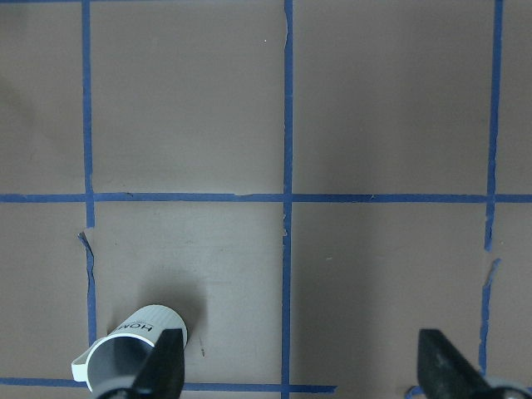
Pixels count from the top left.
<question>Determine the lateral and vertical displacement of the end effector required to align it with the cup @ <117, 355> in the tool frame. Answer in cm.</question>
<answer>It's 18.2 centimeters left and 14.4 centimeters down.</answer>
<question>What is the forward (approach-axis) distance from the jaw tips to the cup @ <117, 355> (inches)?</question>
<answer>About 9.9 inches.</answer>
